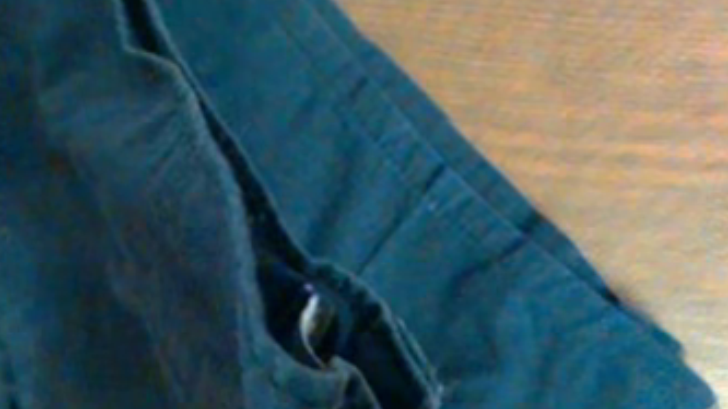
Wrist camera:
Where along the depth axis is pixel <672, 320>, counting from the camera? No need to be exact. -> 22 cm
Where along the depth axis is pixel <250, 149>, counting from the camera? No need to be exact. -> 23 cm
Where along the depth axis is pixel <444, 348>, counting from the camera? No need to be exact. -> 22 cm
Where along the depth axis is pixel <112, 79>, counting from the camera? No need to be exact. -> 23 cm
